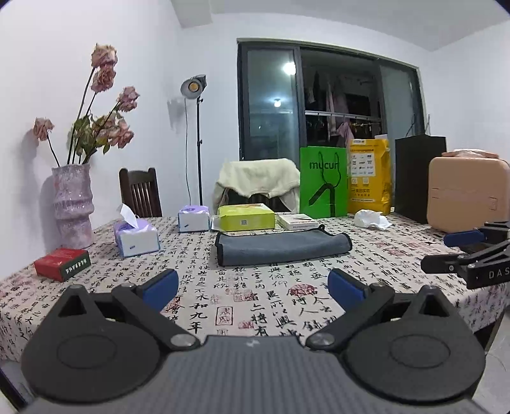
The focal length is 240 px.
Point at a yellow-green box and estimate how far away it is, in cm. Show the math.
Location: (236, 217)
Endpoints: (219, 218), (274, 215)
Size in pixels = sqrt((274 - 219)^2 + (218 - 215)^2) = 55 px
Actual size ≈ 16.8 cm
Distance from the camera = focal length * actual size / size in pixels = 240 * 16.8 / 55 = 73.3 cm
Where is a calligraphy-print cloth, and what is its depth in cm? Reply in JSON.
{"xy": [275, 298], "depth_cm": 33.7}
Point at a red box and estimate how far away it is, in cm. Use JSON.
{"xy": [61, 265], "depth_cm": 34.5}
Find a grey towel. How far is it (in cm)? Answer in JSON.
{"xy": [287, 246], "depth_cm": 48.7}
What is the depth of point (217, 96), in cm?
208.4
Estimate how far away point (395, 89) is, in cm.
226.8
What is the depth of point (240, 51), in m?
2.09
